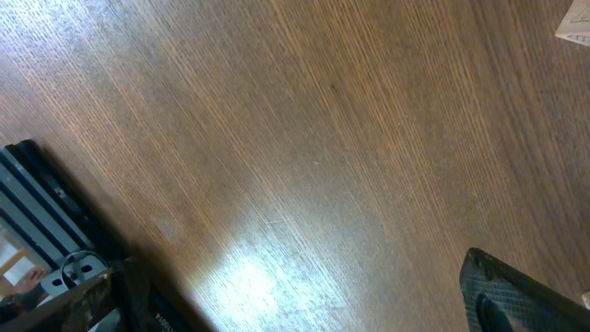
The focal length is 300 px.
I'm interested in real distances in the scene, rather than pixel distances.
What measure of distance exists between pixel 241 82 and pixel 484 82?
0.164 m

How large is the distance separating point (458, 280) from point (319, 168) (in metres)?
0.148

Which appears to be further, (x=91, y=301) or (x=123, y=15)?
(x=123, y=15)

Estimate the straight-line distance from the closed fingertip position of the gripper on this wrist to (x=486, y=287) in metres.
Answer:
0.053

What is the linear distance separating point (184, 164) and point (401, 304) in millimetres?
228

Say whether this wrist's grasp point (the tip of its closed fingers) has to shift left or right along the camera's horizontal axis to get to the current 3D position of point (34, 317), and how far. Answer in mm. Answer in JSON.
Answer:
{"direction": "left", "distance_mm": 52}

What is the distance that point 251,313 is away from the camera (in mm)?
290

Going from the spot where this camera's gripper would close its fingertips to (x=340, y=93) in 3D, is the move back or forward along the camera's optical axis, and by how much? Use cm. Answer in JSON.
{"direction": "forward", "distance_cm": 11.2}

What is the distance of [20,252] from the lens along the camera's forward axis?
0.255 m

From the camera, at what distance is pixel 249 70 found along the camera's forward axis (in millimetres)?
207

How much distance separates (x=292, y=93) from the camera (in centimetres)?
21.0

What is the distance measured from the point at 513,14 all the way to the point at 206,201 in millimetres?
251

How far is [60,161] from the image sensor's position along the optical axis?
0.244m

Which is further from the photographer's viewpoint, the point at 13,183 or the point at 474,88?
the point at 13,183

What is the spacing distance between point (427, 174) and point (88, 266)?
298 mm

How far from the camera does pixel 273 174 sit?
0.234 meters

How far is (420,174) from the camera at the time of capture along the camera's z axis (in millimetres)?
225

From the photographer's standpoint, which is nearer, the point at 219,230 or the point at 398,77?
the point at 398,77

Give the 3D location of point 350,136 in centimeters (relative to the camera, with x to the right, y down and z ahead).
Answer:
(4.0, -2.2, 21.9)

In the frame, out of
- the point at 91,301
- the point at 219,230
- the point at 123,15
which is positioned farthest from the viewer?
the point at 219,230

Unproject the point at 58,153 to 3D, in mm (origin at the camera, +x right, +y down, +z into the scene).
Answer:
(-193, -11, 241)

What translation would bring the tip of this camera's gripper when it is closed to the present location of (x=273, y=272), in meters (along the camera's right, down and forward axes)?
(-0.019, 0.062, 0.174)

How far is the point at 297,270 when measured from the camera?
26.7cm

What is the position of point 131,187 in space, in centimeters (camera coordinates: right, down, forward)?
(-13.7, 1.8, 24.8)

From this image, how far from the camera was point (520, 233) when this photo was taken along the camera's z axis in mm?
237

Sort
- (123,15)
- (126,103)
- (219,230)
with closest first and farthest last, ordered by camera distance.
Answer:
(123,15) → (126,103) → (219,230)

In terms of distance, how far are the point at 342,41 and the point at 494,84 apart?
106mm
